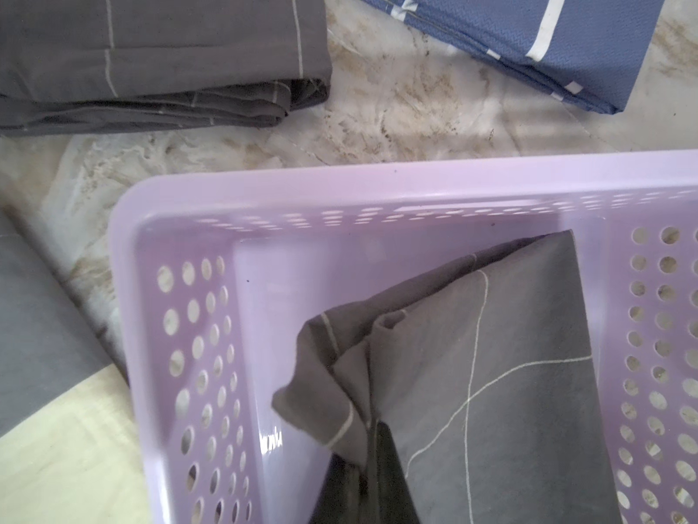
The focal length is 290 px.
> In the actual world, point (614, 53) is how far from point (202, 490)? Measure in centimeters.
28.9 cm
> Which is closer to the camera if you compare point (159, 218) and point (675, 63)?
point (159, 218)
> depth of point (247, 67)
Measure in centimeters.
14.5 cm
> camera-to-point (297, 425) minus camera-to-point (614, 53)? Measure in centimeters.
-7.0 cm
